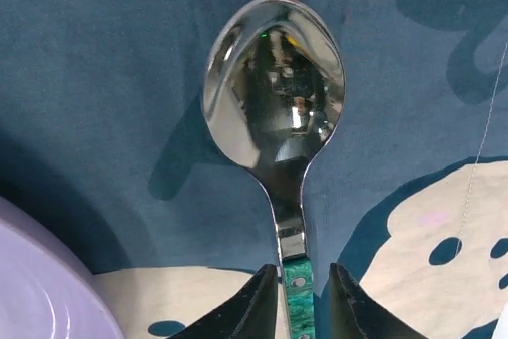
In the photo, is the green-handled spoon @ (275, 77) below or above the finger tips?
above
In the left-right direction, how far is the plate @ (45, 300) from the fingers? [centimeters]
left 9.6 cm
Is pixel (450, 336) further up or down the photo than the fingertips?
down
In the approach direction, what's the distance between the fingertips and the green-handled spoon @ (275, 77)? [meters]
0.014 m
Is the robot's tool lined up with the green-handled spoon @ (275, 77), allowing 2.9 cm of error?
nope
